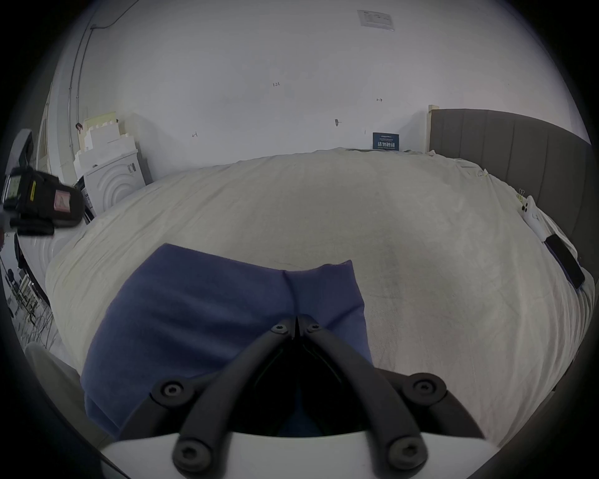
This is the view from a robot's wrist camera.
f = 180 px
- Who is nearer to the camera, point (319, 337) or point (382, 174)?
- Pretty sure it's point (319, 337).
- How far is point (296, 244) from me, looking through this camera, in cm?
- Roughly 22.0 centimetres from the viewpoint.
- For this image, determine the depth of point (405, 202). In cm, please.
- It's roughly 28.3 centimetres from the lens.
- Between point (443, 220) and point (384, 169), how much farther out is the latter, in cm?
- Estimated 23.0 centimetres.
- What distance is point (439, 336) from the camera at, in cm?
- Around 10.1 centimetres.
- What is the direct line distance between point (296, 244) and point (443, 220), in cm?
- Somewhere around 24.2 centimetres.
